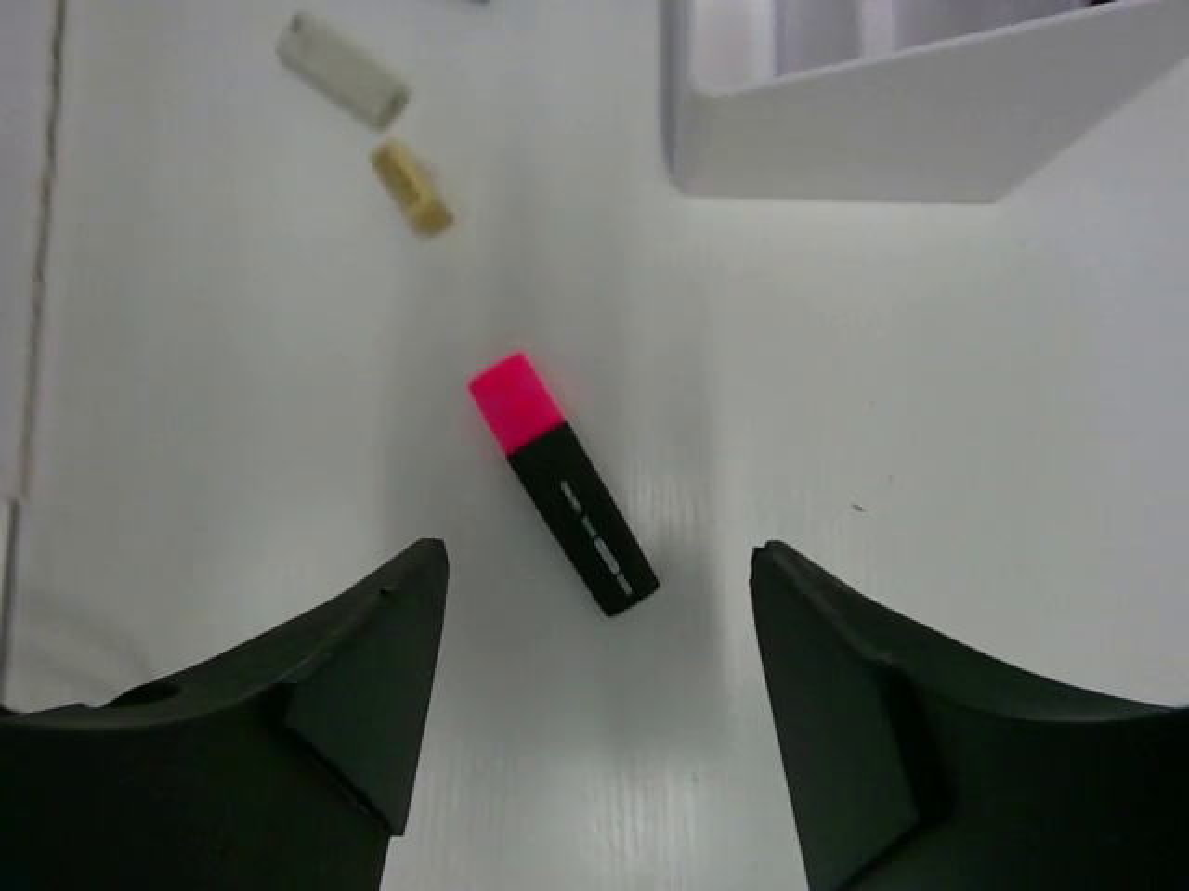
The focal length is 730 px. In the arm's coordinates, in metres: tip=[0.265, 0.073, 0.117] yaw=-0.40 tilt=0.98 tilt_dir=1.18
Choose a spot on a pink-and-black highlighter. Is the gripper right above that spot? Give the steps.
Pink-and-black highlighter: at (543, 450)
Going straight down, the gripper lands at: (597, 555)
Error right in the image ≈ -0.021 m
Error up in the image ≈ 0.039 m
Image right, in the arm's axes = (cos(yaw), sin(yaw)) = (cos(-0.40), sin(-0.40)) = (0.921, -0.389)
Image up, in the arm's axes = (-sin(yaw), cos(yaw)) = (0.389, 0.921)
Move = error right × image right + error up × image up = -0.021 × (0.921, -0.389) + 0.039 × (0.389, 0.921) = (-0.004, 0.044) m
Goal = tip + move = (0.265, 0.073) + (-0.004, 0.044) = (0.261, 0.117) m
Length of the move = √((-0.004)² + 0.044²) = 0.044 m
Lined up (within 0.02 m)? 0.044 ≥ 0.02, so no
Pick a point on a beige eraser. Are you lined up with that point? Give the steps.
Beige eraser: at (405, 180)
Going straight down, the gripper lands at: (597, 555)
Error right in the image ≈ -0.073 m
Error up in the image ≈ 0.143 m
Image right, in the arm's axes = (cos(yaw), sin(yaw)) = (cos(-0.40), sin(-0.40)) = (0.921, -0.389)
Image up, in the arm's axes = (-sin(yaw), cos(yaw)) = (0.389, 0.921)
Move = error right × image right + error up × image up = -0.073 × (0.921, -0.389) + 0.143 × (0.389, 0.921) = (-0.012, 0.160) m
Goal = tip + move = (0.265, 0.073) + (-0.012, 0.160) = (0.253, 0.233) m
Length of the move = √((-0.012)² + 0.160²) = 0.160 m
Lined up (within 0.02 m)? 0.160 ≥ 0.02, so no
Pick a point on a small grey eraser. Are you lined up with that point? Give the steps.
Small grey eraser: at (311, 47)
Going straight down, the gripper lands at: (597, 555)
Error right in the image ≈ -0.118 m
Error up in the image ≈ 0.208 m
Image right, in the arm's axes = (cos(yaw), sin(yaw)) = (cos(-0.40), sin(-0.40)) = (0.921, -0.389)
Image up, in the arm's axes = (-sin(yaw), cos(yaw)) = (0.389, 0.921)
Move = error right × image right + error up × image up = -0.118 × (0.921, -0.389) + 0.208 × (0.389, 0.921) = (-0.028, 0.237) m
Goal = tip + move = (0.265, 0.073) + (-0.028, 0.237) = (0.237, 0.310) m
Length of the move = √((-0.028)² + 0.237²) = 0.239 m
Lined up (within 0.02 m)? 0.239 ≥ 0.02, so no
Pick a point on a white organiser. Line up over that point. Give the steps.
White organiser: at (868, 101)
Going straight down, the gripper lands at: (597, 555)
Error right in the image ≈ 0.086 m
Error up in the image ≈ 0.144 m
Image right, in the arm's axes = (cos(yaw), sin(yaw)) = (cos(-0.40), sin(-0.40)) = (0.921, -0.389)
Image up, in the arm's axes = (-sin(yaw), cos(yaw)) = (0.389, 0.921)
Move = error right × image right + error up × image up = 0.086 × (0.921, -0.389) + 0.144 × (0.389, 0.921) = (0.135, 0.099) m
Goal = tip + move = (0.265, 0.073) + (0.135, 0.099) = (0.400, 0.172) m
Length of the move = √(0.135² + 0.099²) = 0.167 m
Already lined up (within 0.02 m)? 0.167 ≥ 0.02, so no
